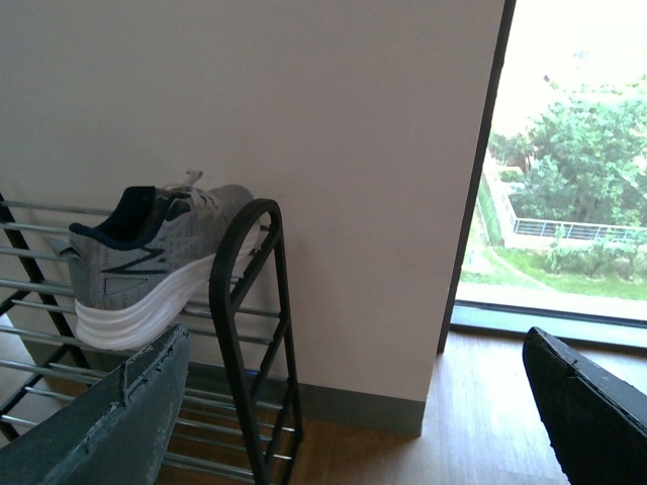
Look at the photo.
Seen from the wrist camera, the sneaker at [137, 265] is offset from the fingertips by seventeen centimetres to the left.
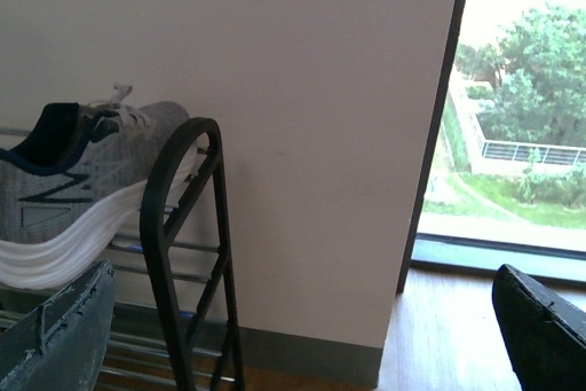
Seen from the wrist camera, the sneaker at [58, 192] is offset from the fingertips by seventeen centimetres to the left.
